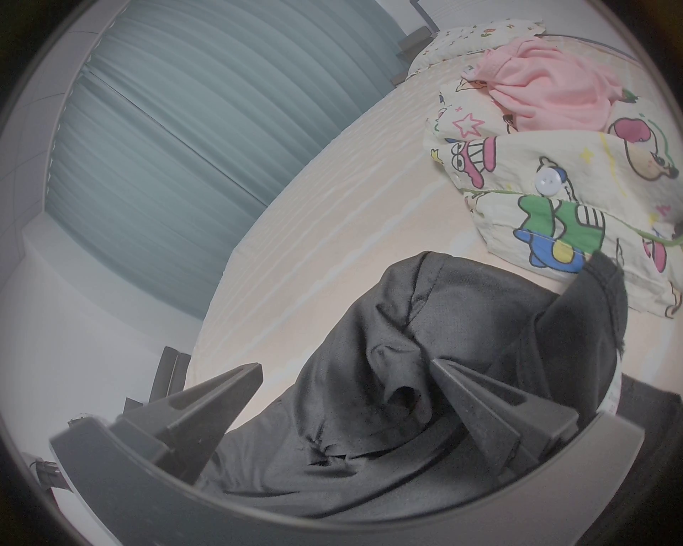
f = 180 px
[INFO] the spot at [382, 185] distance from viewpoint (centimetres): 24.3
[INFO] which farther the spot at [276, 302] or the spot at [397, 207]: spot at [276, 302]
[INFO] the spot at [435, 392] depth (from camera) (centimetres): 8.3
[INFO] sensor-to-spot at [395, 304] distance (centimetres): 12.1
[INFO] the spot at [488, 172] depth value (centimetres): 9.4
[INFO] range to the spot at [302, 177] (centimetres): 75.7
